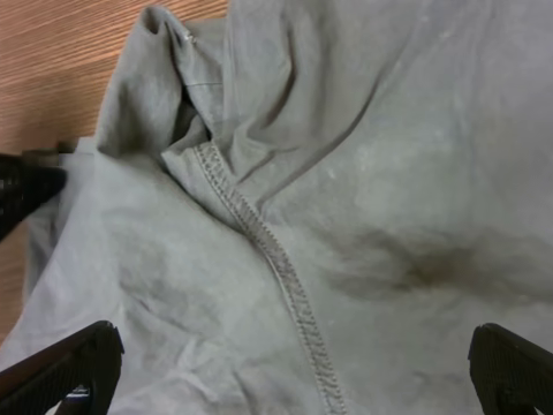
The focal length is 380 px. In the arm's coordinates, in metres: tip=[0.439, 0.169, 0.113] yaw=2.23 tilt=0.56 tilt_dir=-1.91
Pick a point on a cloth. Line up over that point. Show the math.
Cloth: at (376, 186)
Going straight down, the gripper lands at: (366, 275)
Offset right in the image ≈ 0.006 m
Offset up in the image ≈ 0.050 m
Image right, in the arm's axes = (cos(yaw), sin(yaw)) = (cos(2.23), sin(2.23)) = (-0.612, 0.790)
Image up, in the arm's axes = (-sin(yaw), cos(yaw)) = (-0.790, -0.612)
Move = offset right * image right + offset up * image up = 0.006 * (-0.612, 0.790) + 0.050 * (-0.790, -0.612) = (-0.043, -0.026) m
Goal = tip + move = (0.439, 0.169) + (-0.043, -0.026) = (0.396, 0.143) m
Distance to move = sqrt((-0.043)^2 + (-0.026)^2) = 0.050 m
Lined up already (within 0.02 m)? 0.050 >= 0.02, so no
